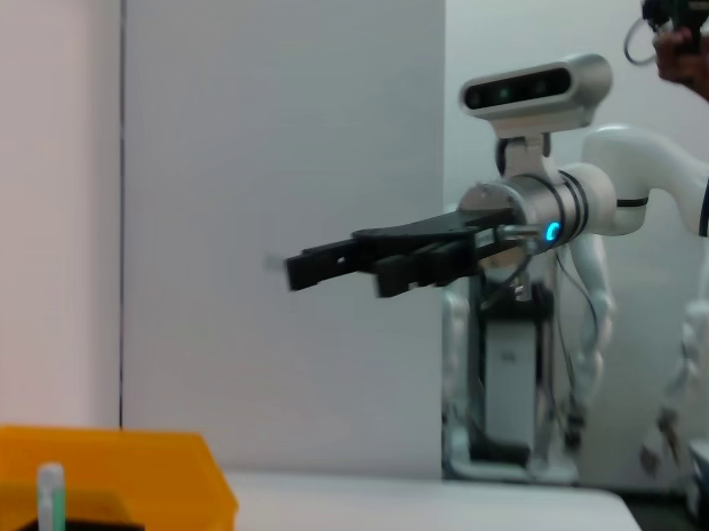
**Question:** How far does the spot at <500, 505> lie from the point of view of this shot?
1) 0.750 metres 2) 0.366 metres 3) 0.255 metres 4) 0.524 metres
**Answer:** 1) 0.750 metres

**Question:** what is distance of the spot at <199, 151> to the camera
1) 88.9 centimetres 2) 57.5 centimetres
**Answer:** 1) 88.9 centimetres

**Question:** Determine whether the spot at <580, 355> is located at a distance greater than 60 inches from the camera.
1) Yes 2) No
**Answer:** 1) Yes

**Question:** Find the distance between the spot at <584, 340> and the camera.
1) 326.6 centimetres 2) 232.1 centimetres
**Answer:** 2) 232.1 centimetres

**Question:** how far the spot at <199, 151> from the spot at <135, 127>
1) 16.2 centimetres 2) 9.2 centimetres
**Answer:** 2) 9.2 centimetres

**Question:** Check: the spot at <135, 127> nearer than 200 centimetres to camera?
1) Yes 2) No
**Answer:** 1) Yes

